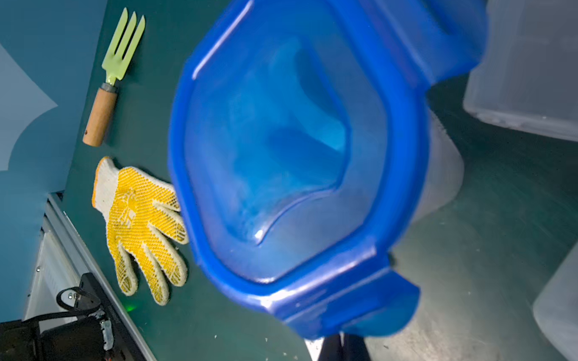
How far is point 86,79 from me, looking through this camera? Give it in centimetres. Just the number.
56.9
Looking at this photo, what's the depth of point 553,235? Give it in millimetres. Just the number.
140
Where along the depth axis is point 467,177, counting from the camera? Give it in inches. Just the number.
6.7
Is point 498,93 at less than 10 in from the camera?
yep
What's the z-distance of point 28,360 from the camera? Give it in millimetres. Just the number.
386
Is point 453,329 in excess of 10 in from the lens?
nope
